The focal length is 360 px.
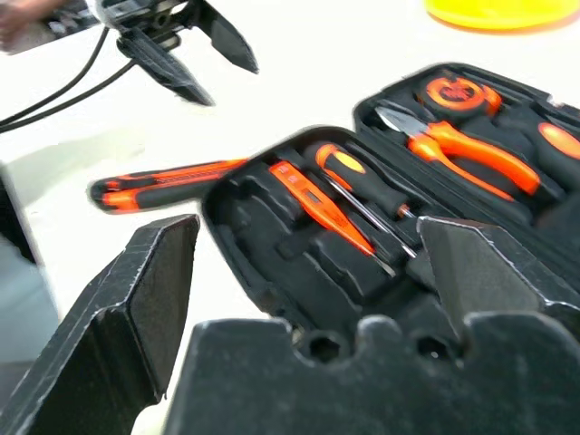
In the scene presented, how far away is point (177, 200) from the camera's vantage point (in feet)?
0.984

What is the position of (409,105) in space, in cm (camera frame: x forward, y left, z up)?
(30.8, -10.7, 9.2)

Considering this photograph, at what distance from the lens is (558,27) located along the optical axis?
1.304 feet

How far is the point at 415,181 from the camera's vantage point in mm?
249

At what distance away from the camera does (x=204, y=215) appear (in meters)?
0.258

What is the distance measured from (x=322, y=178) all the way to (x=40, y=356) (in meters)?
0.238

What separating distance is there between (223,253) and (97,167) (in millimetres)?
197

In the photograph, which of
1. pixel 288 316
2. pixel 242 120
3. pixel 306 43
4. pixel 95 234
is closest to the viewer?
pixel 288 316

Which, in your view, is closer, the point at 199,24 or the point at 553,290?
the point at 553,290

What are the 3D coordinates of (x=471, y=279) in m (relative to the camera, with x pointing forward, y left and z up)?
(0.078, -0.041, -0.014)

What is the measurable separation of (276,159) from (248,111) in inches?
4.35

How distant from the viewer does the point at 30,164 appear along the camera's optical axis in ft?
1.221

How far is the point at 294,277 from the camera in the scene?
22.9cm

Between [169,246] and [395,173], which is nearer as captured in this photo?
[169,246]

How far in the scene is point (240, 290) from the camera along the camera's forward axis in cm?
24.2

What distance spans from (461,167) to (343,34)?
0.936 ft

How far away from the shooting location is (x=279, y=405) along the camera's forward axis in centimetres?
4.0

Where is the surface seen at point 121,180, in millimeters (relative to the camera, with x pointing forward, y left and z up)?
(304, 135, 27)

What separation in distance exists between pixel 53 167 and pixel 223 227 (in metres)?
0.224

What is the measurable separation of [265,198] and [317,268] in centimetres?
7.1

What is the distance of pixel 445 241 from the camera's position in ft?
0.289

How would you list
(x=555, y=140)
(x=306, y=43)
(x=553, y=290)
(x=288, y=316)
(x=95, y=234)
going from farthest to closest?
1. (x=306, y=43)
2. (x=95, y=234)
3. (x=555, y=140)
4. (x=288, y=316)
5. (x=553, y=290)

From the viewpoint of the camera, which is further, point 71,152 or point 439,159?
point 71,152
